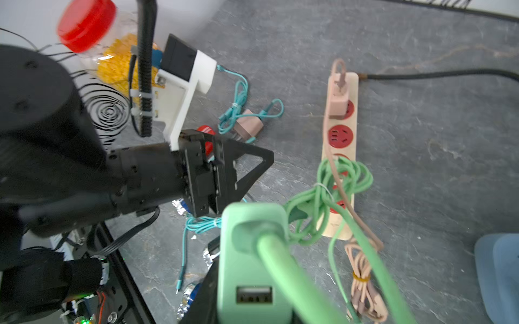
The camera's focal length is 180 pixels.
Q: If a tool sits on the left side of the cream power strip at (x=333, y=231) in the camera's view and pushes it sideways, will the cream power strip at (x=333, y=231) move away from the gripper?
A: Yes
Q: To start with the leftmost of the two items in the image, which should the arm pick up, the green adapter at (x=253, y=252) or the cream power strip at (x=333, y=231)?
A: The green adapter
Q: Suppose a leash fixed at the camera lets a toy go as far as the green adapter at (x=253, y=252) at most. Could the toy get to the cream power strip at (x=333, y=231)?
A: No
